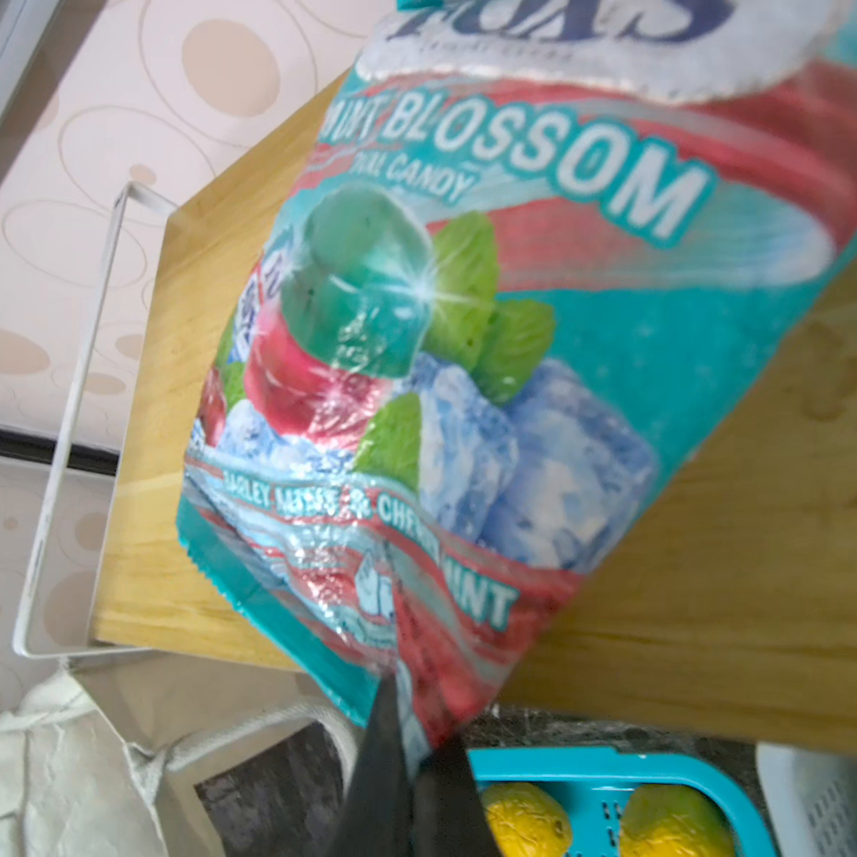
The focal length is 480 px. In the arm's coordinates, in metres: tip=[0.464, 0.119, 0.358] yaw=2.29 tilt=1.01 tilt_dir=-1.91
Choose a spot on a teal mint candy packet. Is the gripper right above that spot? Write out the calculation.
Teal mint candy packet: at (593, 186)
Where the gripper would land: (435, 692)
Error right in the image ≈ 0.055 m
Error up in the image ≈ 0.064 m
Image right, in the arm's axes = (cos(yaw), sin(yaw)) = (cos(2.29), sin(2.29)) = (-0.659, 0.752)
Image up, in the arm's axes = (-sin(yaw), cos(yaw)) = (-0.752, -0.659)
Move = error right × image right + error up × image up = 0.055 × (-0.659, 0.752) + 0.064 × (-0.752, -0.659) = (-0.084, -0.001) m
Goal = tip + move = (0.464, 0.119) + (-0.084, -0.001) = (0.380, 0.118) m
Length of the move = √((-0.084)² + (-0.001)²) = 0.084 m
Lined up (within 0.02 m)? 0.084 ≥ 0.02, so no
